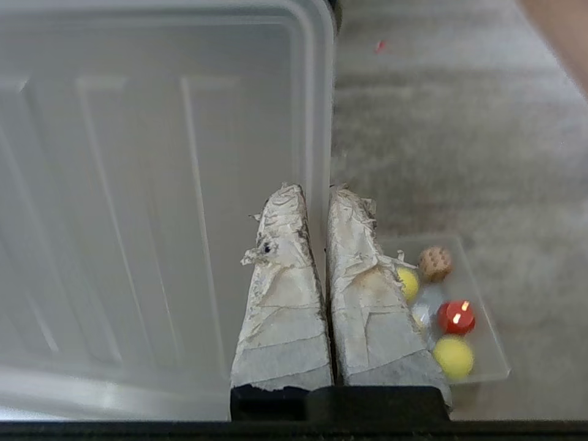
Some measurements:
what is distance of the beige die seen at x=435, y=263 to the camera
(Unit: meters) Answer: 0.75 m
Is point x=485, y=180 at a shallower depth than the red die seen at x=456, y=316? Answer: no
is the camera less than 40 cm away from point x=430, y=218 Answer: no
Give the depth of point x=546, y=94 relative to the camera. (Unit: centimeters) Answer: 111 cm
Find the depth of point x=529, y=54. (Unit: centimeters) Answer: 122 cm
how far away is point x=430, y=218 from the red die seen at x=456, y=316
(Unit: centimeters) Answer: 25 cm
